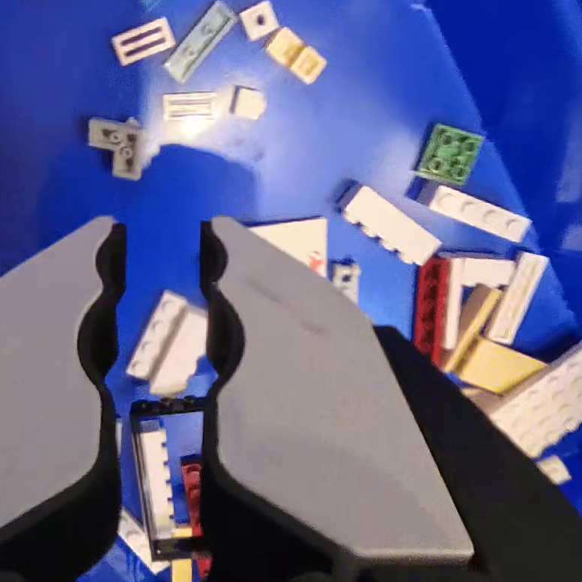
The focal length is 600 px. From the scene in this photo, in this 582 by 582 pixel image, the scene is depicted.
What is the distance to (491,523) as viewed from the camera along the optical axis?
0.074m

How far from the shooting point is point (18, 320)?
0.089m

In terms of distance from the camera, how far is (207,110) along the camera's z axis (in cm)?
17.7

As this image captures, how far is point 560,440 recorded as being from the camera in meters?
0.256

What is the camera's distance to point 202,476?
7.7 centimetres
